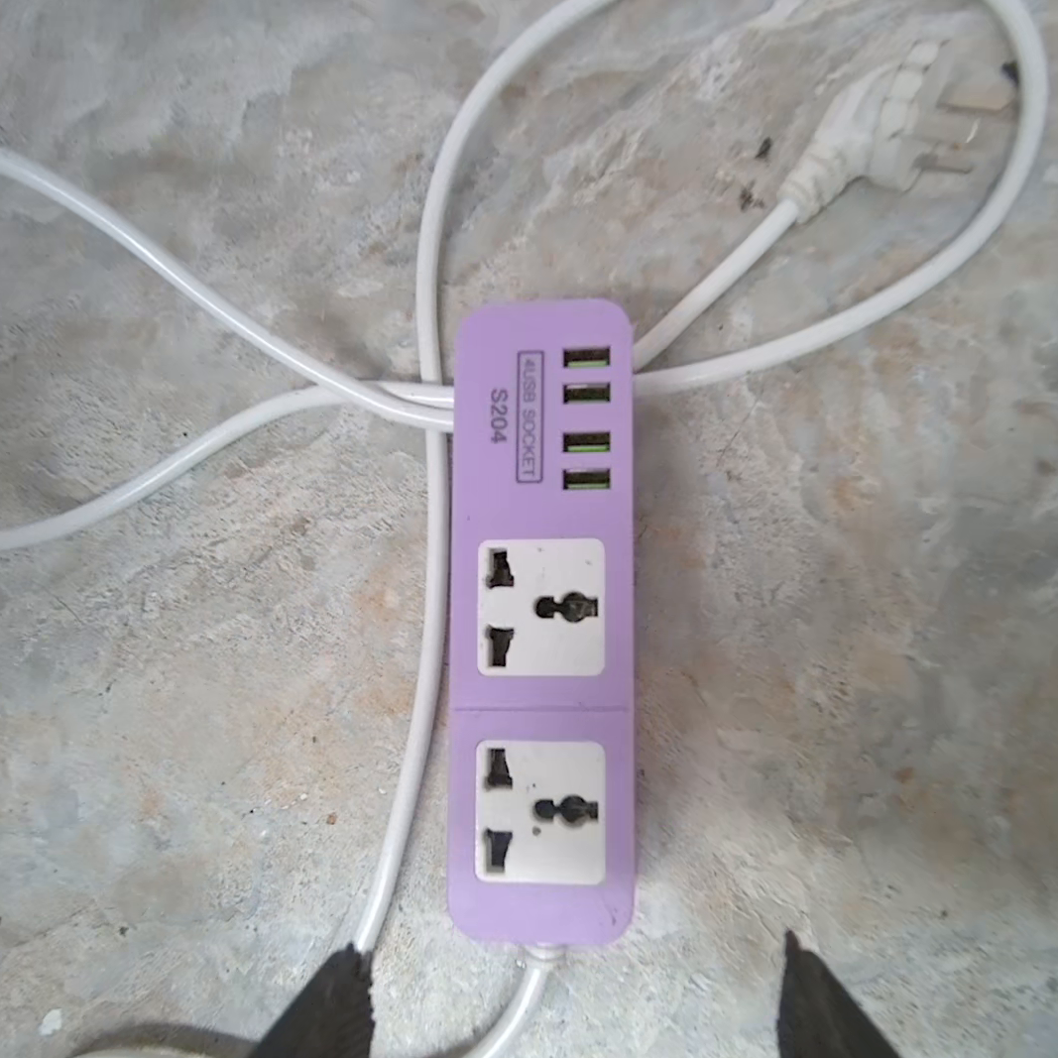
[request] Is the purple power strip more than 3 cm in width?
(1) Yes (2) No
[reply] 1
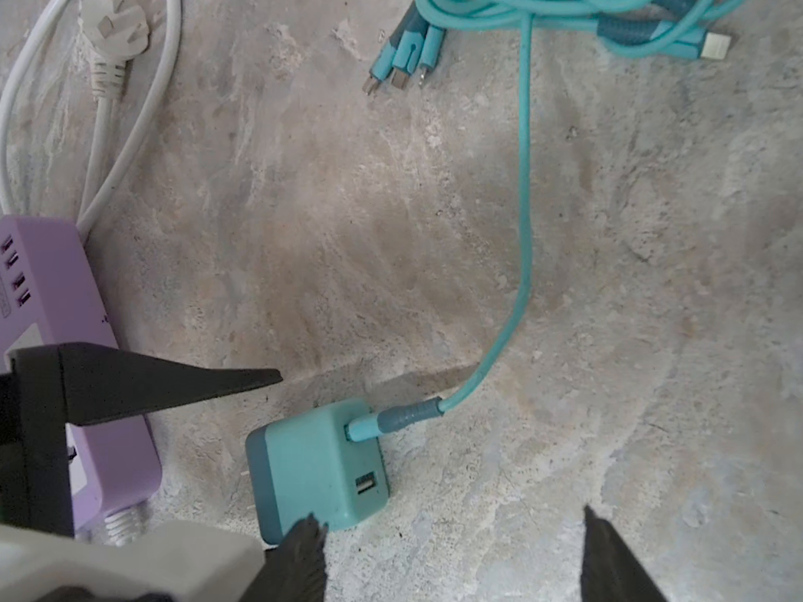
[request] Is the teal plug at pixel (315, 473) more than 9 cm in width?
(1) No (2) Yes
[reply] 1
